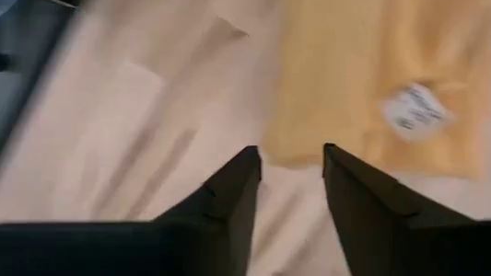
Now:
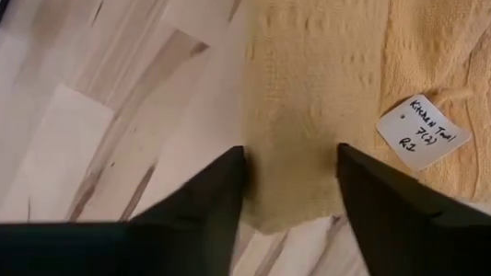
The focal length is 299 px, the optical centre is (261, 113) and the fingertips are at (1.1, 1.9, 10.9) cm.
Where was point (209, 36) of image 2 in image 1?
[248, 25]
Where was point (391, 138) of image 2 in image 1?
[390, 117]
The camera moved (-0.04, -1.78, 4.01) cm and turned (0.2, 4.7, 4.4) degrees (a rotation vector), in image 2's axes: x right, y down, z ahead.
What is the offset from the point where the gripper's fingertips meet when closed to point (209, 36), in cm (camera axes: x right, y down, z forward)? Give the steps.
In image 1: (248, 25)
Lens distortion: small
Corrected for the turn = (248, 25) rotated by (-0.2, -4.7, -4.4) degrees = (217, 28)
Parallax in x = 217 − 209 = 8 px, too small to triangulate
Estimated depth ≈ 20.4 cm
Right of the camera = (x − centre x) × depth / focal length = (209 − 261) × 20.4 / 299 = -3.5 cm
Down from the camera = (y − centre y) × depth / focal length = (36 − 113) × 20.4 / 299 = -5.3 cm
Offset = (right, down, depth) − fingertips = (-3.5, -5.3, 20.4) − (1.1, 1.9, 10.9) = (-4.6, -7.2, 9.5) cm
Would the fingertips close on that exact spot? no
